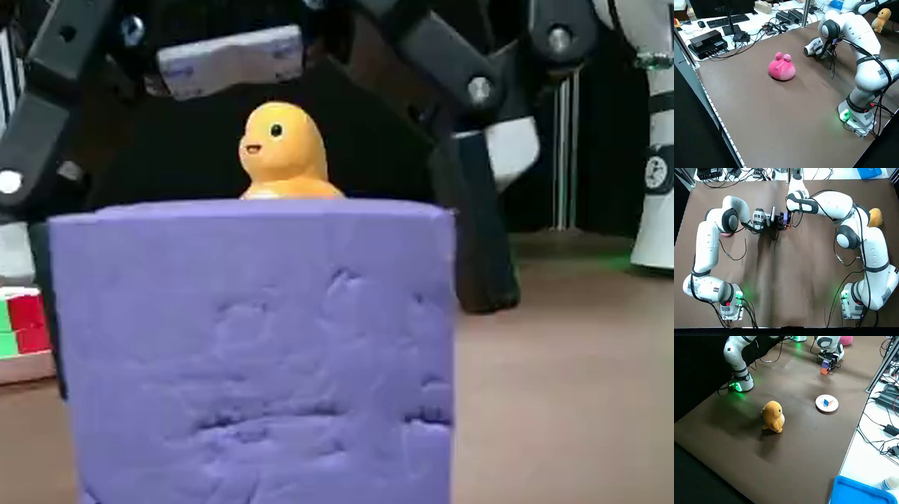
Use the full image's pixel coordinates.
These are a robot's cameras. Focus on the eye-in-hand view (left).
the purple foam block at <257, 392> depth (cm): 9
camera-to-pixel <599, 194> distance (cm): 133
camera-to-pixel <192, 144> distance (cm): 133
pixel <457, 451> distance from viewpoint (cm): 28
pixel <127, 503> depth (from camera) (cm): 9
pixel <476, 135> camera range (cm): 14
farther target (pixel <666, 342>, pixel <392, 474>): pixel <666, 342>
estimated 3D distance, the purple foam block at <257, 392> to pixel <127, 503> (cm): 3
